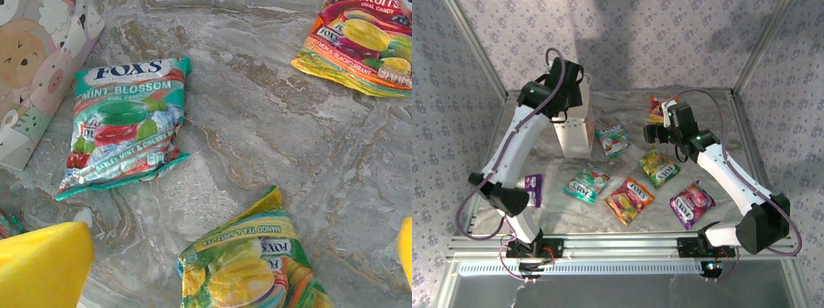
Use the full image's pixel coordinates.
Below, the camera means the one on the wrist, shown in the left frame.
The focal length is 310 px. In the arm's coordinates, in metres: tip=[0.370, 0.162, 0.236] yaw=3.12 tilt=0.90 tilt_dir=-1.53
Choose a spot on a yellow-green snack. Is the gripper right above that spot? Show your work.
Yellow-green snack: pixel (246, 264)
Going straight down, the gripper lands at: (263, 255)
Gap right in the image ≈ -0.014 m
Gap up in the image ≈ -0.006 m
Image right, in the arm's axes = (cos(yaw), sin(yaw)) = (cos(3.12), sin(3.12)) = (-1.000, 0.022)
Image up, in the arm's axes = (-sin(yaw), cos(yaw)) = (-0.022, -1.000)
Move = gap right * image right + gap up * image up = -0.014 * (-1.000, 0.022) + (-0.006) * (-0.022, -1.000) = (0.014, 0.006) m
Target = tip + move = (0.370, 0.162) + (0.014, 0.006) = (0.384, 0.168) m
Distance to move = sqrt(0.014^2 + 0.006^2) = 0.015 m
Lined up (within 0.02 m)? 0.015 < 0.02, so yes
